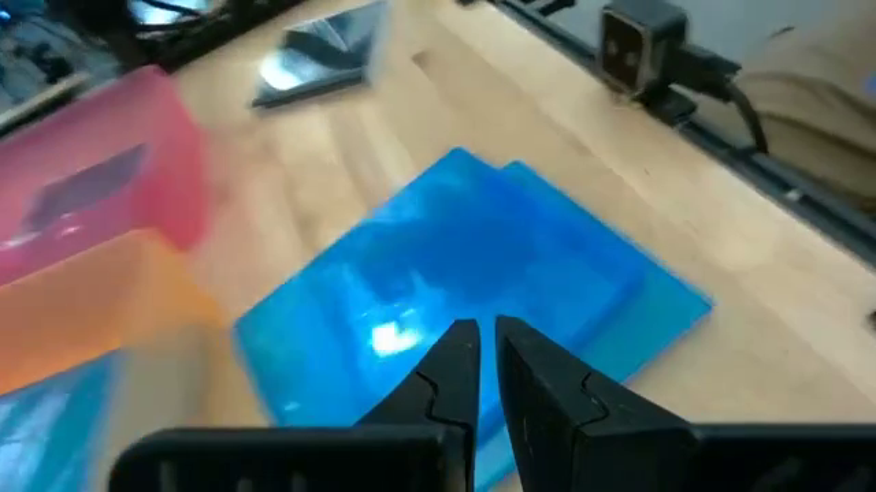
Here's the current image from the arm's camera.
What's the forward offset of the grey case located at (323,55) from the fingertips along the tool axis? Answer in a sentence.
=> The grey case located at (323,55) lies ahead of the gripper tips, along the gripper axis, by 378 millimetres.
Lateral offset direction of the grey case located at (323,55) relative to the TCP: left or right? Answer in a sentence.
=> In the photo, the grey case located at (323,55) is found to the left of the gripper.
